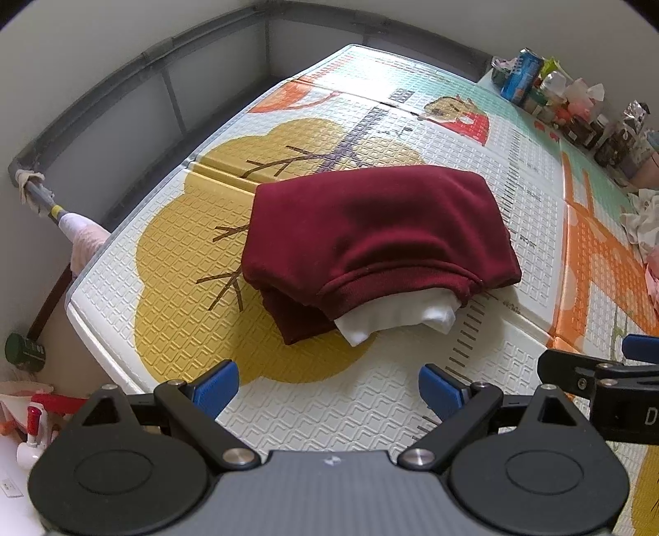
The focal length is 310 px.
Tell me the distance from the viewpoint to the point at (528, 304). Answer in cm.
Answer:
~31.8 cm
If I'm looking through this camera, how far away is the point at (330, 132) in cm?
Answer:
~42.4 cm
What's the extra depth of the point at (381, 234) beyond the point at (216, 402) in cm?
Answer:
~15.7 cm
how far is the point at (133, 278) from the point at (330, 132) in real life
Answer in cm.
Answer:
~34.5 cm
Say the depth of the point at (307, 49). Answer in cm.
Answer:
~128.5 cm
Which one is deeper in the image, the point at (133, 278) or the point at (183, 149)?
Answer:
the point at (183, 149)
